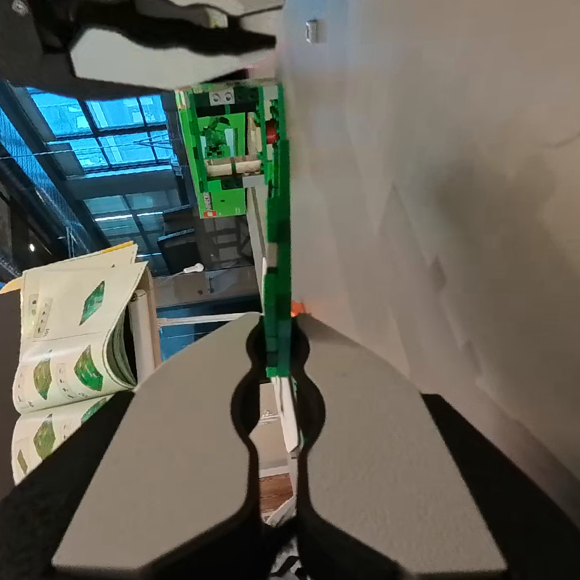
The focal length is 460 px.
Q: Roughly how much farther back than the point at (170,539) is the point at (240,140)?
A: 52.4 cm.
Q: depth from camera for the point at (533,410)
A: 9.3 cm.
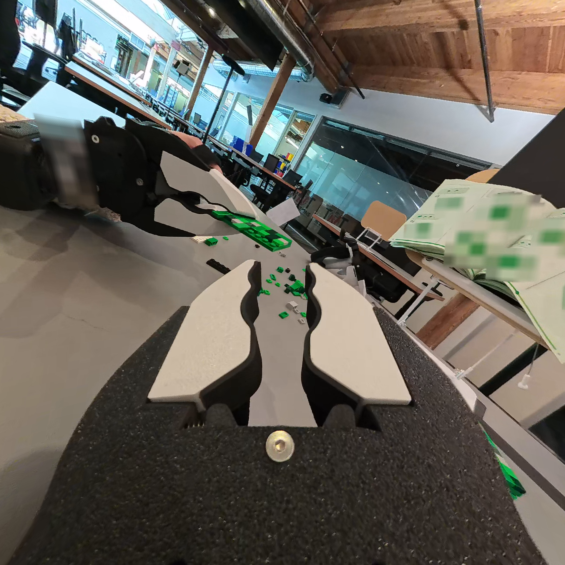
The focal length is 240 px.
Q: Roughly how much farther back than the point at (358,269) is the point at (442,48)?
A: 272.5 cm.
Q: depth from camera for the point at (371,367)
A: 7.0 cm.
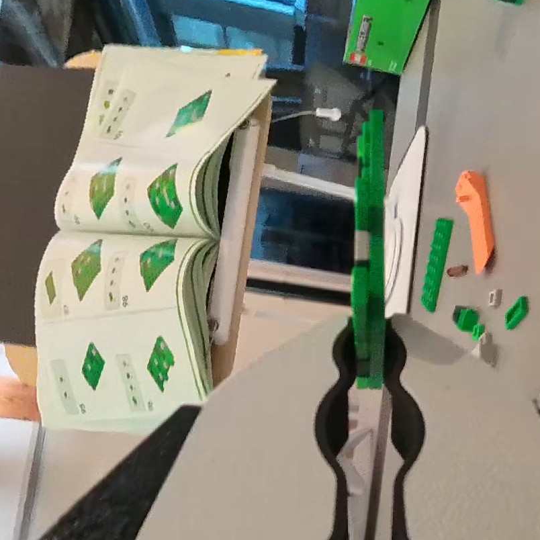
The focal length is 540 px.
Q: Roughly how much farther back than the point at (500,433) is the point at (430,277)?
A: 29.9 cm.
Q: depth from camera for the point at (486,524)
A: 6.5 cm.
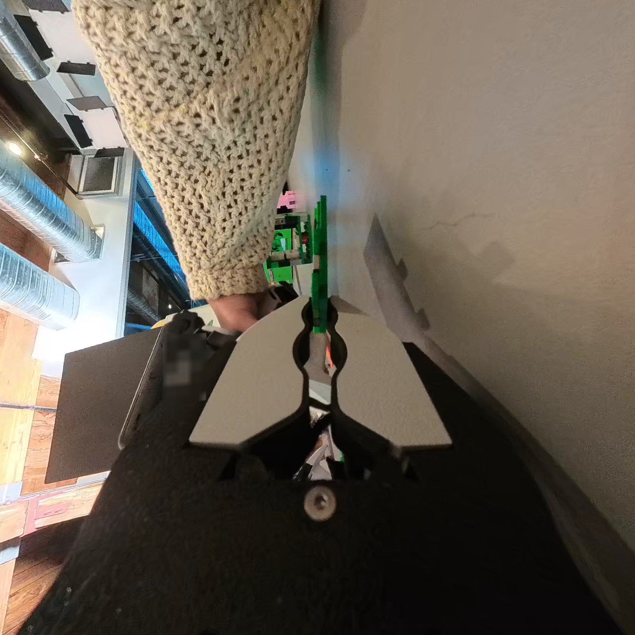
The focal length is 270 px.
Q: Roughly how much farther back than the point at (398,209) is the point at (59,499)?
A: 203.3 cm.
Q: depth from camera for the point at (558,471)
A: 6.4 cm.
